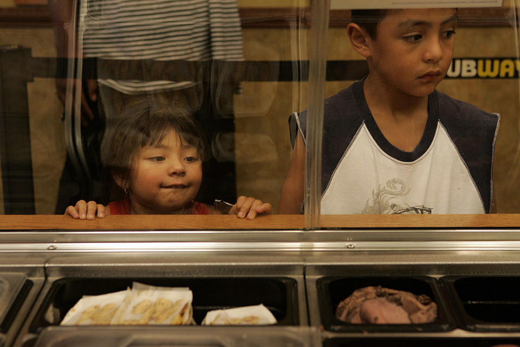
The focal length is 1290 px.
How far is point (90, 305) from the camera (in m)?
1.798
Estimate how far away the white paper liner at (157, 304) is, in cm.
179.8
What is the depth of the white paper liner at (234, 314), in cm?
180.1
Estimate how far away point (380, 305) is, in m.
1.790
